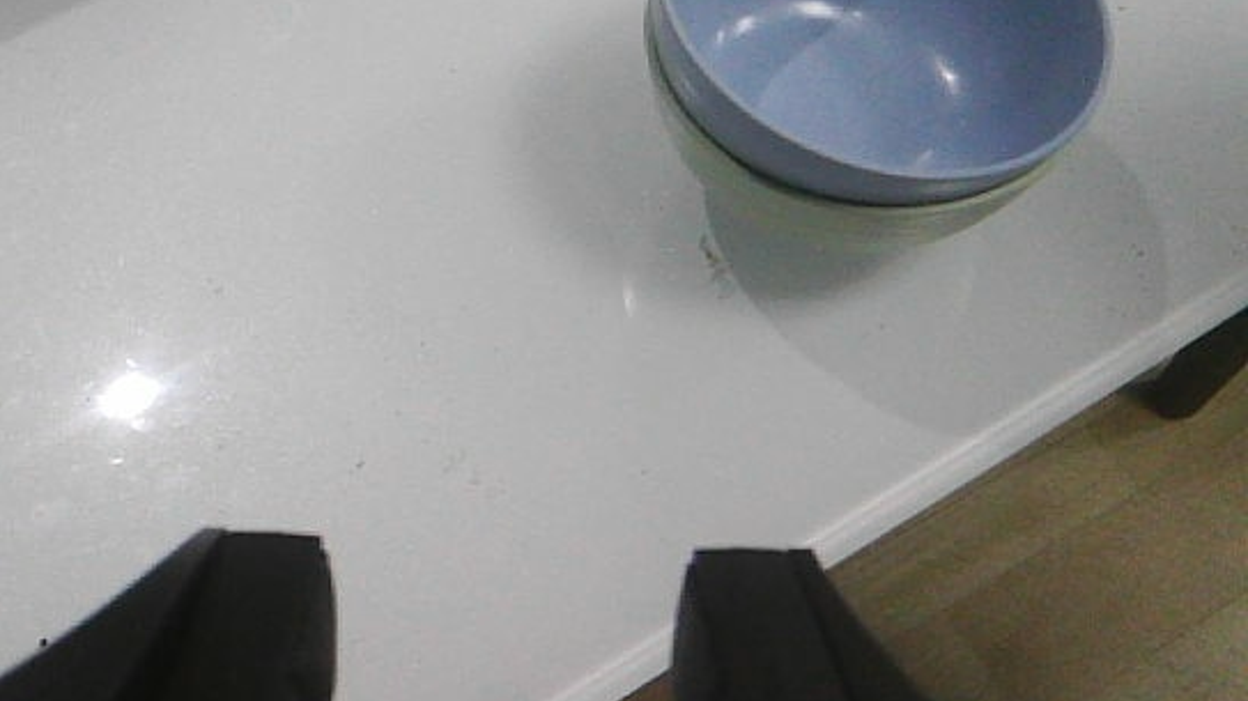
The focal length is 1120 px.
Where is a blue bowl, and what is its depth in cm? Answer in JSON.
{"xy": [876, 28], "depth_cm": 38.1}
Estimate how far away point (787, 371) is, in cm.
35.0
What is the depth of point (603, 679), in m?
0.311
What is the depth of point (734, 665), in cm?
9.4
